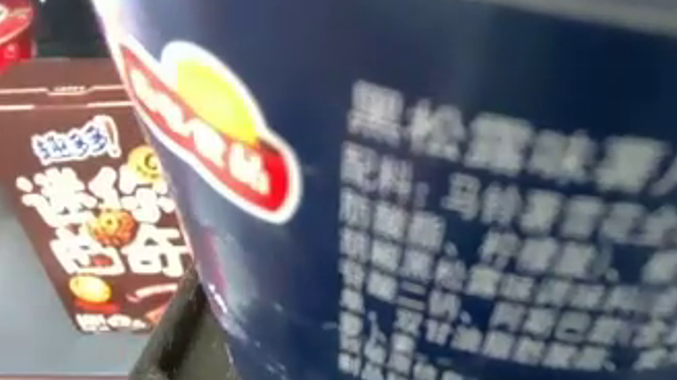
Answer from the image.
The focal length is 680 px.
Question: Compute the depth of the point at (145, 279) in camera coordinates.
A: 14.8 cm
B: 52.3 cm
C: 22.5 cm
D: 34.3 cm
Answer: D

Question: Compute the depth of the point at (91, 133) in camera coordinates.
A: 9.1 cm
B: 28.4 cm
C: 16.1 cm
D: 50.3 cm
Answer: B

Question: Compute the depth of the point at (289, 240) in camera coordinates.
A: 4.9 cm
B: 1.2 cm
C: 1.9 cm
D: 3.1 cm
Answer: A

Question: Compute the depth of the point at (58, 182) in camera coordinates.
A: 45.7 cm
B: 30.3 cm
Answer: B

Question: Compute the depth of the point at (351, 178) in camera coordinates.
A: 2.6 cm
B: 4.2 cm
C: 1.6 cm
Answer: B

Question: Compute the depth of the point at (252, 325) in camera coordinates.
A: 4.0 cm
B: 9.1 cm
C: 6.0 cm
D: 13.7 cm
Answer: C

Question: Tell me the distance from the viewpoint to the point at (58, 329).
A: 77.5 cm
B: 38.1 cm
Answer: B

